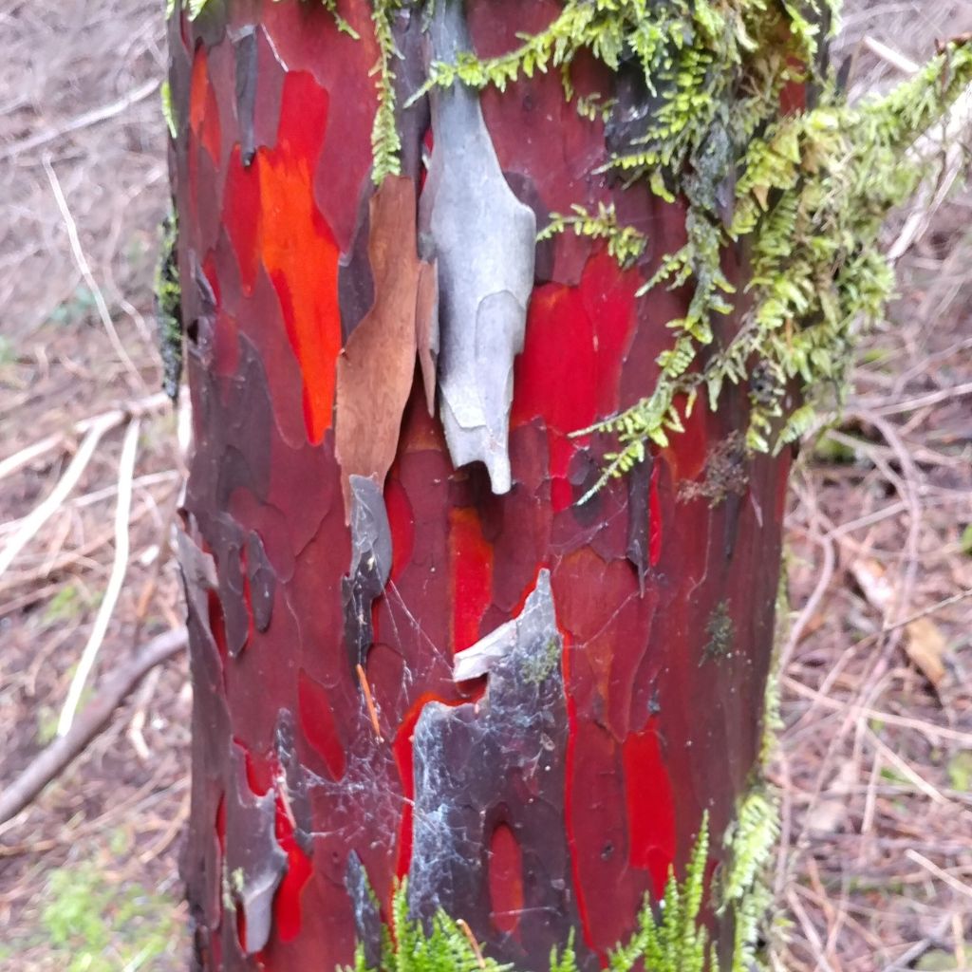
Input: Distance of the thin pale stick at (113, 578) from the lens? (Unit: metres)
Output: 0.843 meters
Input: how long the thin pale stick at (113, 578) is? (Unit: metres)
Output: 0.201 meters
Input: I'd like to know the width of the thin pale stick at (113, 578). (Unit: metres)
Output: 0.007 meters
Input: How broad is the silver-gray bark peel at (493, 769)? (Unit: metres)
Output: 0.044 meters
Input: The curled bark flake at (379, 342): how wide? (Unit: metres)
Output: 0.018 meters
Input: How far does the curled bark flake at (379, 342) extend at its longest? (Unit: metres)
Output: 0.093 meters
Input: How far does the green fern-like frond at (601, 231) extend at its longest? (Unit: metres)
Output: 0.027 meters
